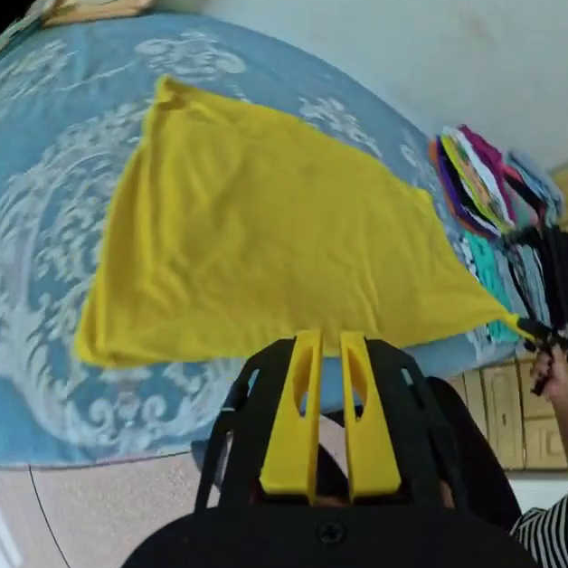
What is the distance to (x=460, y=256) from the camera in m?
0.821

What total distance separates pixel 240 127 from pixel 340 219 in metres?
0.282

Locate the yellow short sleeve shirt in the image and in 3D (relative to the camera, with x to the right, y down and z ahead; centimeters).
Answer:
(255,234), at (-4.4, -7.6, 39.6)

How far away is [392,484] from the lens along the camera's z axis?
48mm

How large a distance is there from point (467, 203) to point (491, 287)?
375 millimetres

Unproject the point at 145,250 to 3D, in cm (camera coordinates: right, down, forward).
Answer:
(-17.1, -4.7, 29.7)

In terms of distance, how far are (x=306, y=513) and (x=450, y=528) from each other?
34 millimetres

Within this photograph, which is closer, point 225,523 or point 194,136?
point 225,523

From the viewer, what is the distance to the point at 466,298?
0.619m

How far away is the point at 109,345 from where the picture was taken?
23.4 centimetres

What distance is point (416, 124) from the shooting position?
3.971 feet

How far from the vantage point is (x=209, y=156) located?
1.313ft

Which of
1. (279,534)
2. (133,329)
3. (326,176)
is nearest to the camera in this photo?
(279,534)

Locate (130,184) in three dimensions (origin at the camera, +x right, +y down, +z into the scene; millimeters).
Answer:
(-220, -150, 327)

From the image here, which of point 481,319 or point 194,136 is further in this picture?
point 481,319

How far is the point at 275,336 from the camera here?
0.349m

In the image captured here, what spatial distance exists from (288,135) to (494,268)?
951 mm

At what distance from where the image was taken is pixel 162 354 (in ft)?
0.846
